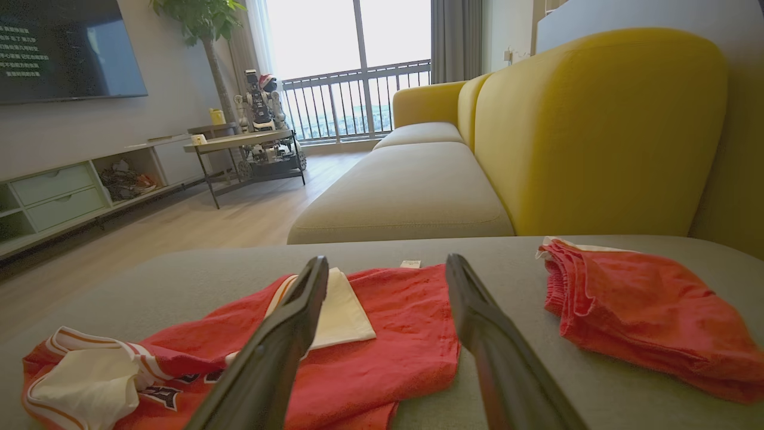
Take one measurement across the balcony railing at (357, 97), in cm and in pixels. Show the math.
Real size ≈ 82.2 cm
Endpoints: (354, 70), (364, 138)
Size in pixels = √((364 - 354)² + (138 - 70)²) = 69 px
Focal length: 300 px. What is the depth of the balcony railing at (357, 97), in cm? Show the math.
Distance = focal length · real size / size in pixels = 300 · 82.2 / 69 = 357.4 cm
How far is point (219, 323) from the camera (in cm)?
32.6
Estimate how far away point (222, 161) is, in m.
3.099
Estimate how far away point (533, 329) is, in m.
0.291
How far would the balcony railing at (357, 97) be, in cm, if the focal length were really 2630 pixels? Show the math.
Distance = focal length · real size / size in pixels = 2630 · 82.2 / 69 = 3133.1 cm
